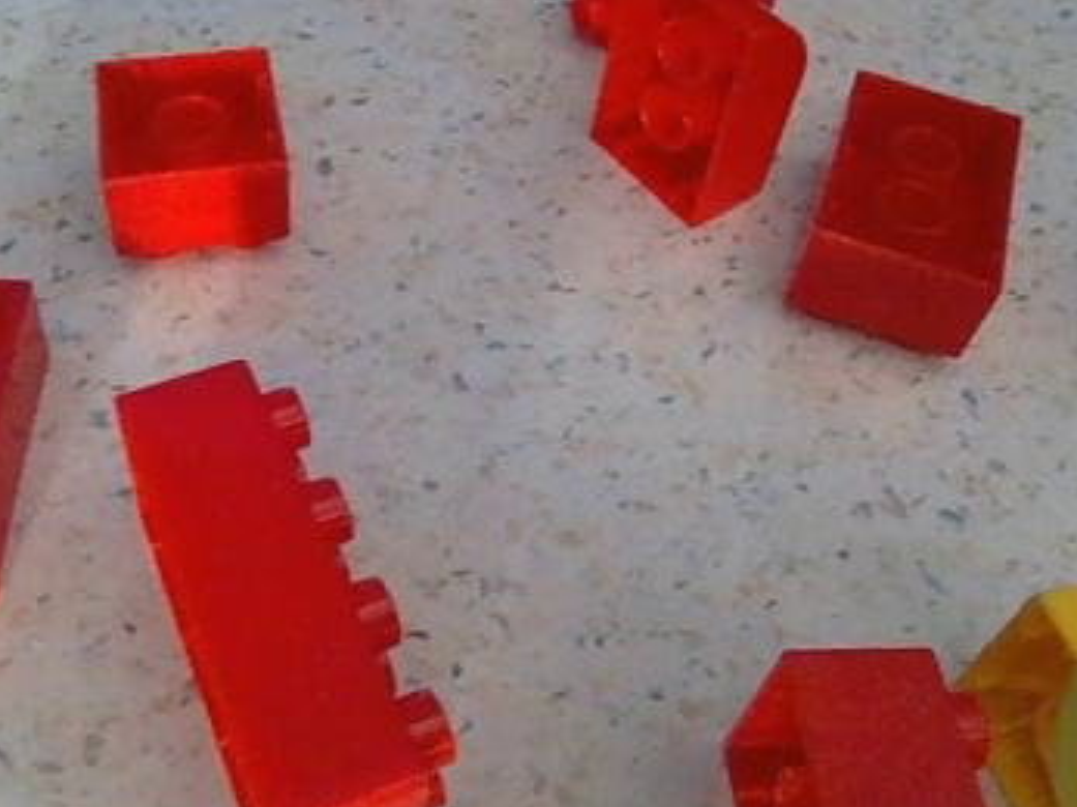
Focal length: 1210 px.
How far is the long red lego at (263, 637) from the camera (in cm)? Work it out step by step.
Real size ≈ 2.4 cm
Endpoints: (191, 662), (385, 596)
Apparent size = √((385 - 191)² + (662 - 596)²) = 205 px
Distance from the camera = focal length · real size / apparent size = 1210 · 2.4 / 205 = 14.2 cm
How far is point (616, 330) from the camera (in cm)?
21.7
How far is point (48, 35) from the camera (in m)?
0.263
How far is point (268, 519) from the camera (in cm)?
15.3
